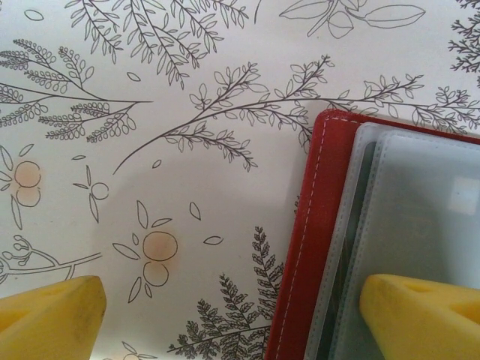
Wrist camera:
The approach depth from the fingertips to the wallet is about eleven millimetres.
Looking down the gripper's axis, the fingertips are behind the red card holder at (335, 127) by twenty-six millimetres.
From the hand's current position, the wallet is to the right.
The side offset from the fingertips to the red card holder works out to twenty-nine millimetres right.
